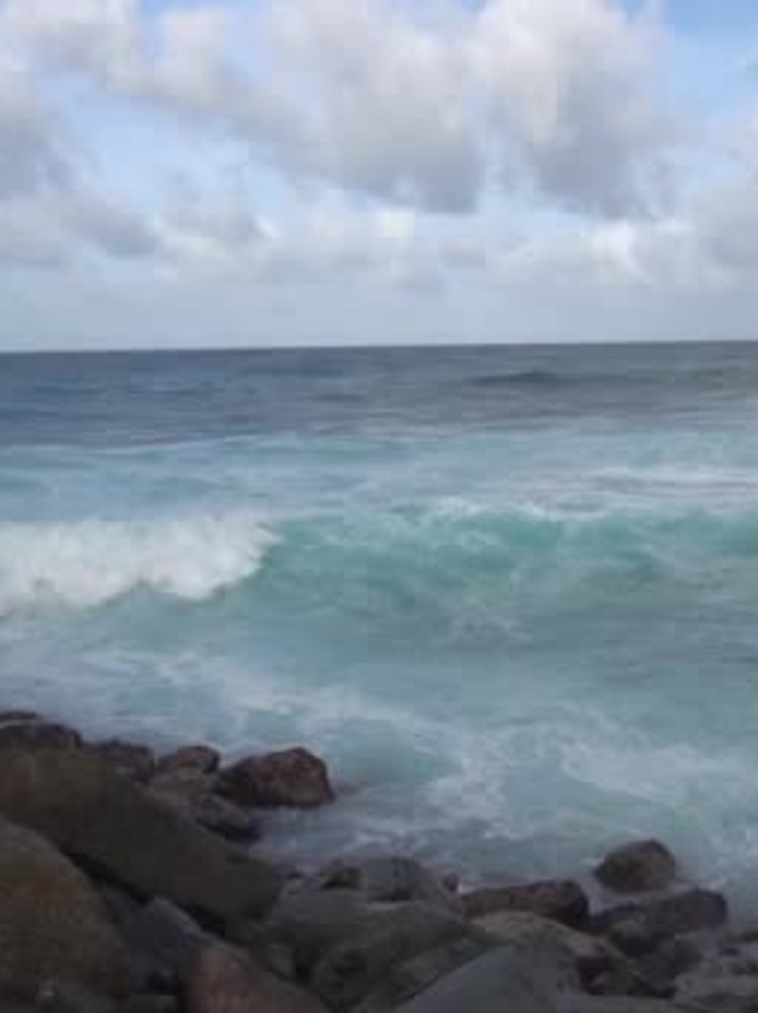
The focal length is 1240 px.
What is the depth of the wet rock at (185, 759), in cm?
795.3
